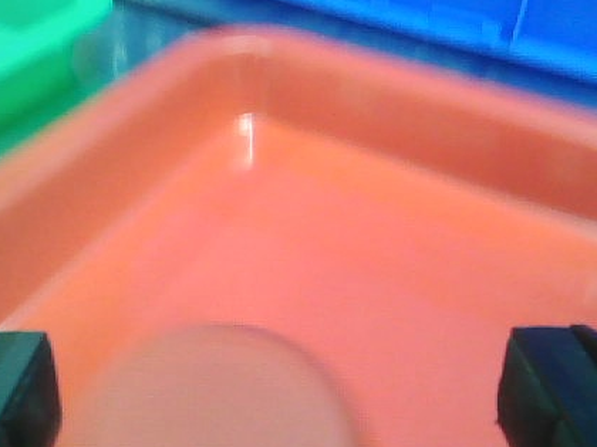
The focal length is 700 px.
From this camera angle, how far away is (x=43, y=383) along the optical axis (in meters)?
0.103

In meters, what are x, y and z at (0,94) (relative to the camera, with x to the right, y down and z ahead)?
(-0.105, -0.046, 0.245)

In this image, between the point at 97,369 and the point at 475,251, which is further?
the point at 475,251

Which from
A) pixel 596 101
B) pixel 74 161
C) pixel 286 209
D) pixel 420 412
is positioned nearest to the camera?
pixel 420 412

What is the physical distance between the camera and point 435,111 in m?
0.238

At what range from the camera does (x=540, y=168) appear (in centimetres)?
22.8

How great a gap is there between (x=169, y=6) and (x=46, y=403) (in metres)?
0.287

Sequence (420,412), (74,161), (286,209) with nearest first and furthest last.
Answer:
(420,412)
(74,161)
(286,209)

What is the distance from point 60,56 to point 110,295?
116 mm

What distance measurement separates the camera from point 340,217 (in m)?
0.232

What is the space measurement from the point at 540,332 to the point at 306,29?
263 mm

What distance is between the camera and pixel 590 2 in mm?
286

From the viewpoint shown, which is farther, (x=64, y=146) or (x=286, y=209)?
(x=286, y=209)

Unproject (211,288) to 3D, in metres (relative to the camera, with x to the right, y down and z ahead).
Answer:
(-0.025, 0.019, 0.205)

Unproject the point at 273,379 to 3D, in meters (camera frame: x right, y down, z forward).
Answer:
(-0.005, 0.031, 0.140)

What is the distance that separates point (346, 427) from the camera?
0.450 feet

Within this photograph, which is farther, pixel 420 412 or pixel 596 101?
pixel 596 101

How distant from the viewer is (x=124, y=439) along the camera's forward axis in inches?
5.17

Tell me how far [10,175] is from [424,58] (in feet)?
0.657

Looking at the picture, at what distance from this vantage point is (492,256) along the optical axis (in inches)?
8.77

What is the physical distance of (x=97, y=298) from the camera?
20.0cm

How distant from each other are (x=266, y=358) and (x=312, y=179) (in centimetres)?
11.3

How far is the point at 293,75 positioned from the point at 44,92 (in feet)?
0.323
